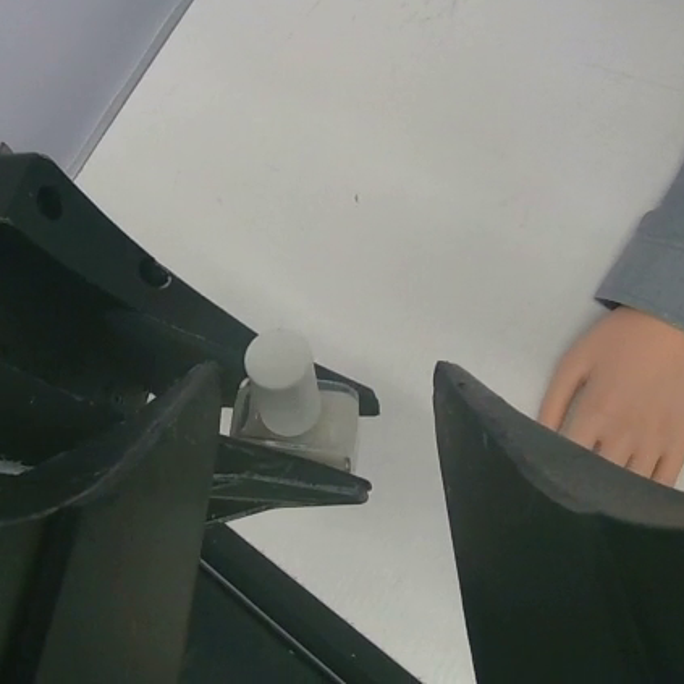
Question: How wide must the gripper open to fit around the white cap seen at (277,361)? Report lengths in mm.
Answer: 15

